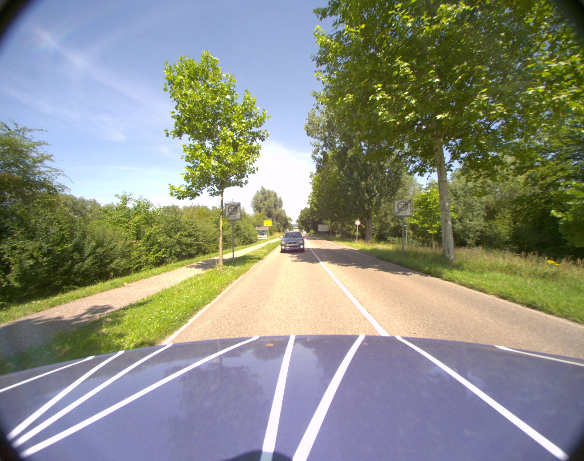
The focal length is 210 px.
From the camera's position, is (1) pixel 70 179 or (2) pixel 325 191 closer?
(1) pixel 70 179

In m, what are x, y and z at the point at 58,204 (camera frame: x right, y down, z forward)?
(-8.59, -1.03, 7.50)

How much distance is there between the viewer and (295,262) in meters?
11.2

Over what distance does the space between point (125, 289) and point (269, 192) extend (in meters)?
74.8

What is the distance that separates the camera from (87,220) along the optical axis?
783 centimetres

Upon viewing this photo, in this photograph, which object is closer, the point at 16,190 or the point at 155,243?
the point at 16,190

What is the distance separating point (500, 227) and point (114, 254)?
1348 inches

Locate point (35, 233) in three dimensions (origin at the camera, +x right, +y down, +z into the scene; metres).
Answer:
(-7.79, 0.01, 6.19)

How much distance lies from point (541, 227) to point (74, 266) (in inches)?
1187

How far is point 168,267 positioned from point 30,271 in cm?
587

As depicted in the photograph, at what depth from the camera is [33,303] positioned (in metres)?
5.99

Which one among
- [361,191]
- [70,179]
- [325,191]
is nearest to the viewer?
[70,179]

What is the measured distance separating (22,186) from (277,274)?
8.58m

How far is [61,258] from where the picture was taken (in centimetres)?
665

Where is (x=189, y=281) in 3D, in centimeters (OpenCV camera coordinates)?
(-379, 177, 748)

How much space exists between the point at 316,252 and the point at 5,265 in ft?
43.8

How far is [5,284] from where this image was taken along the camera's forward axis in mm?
5094

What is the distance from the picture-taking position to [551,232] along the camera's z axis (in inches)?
607

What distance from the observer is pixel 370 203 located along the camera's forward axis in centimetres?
2839

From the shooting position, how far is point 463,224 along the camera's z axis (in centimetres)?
2485

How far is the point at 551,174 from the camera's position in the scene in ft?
46.0

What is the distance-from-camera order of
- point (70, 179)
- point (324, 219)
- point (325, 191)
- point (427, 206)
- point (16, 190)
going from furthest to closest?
point (324, 219), point (325, 191), point (427, 206), point (70, 179), point (16, 190)

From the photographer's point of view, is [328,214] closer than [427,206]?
No
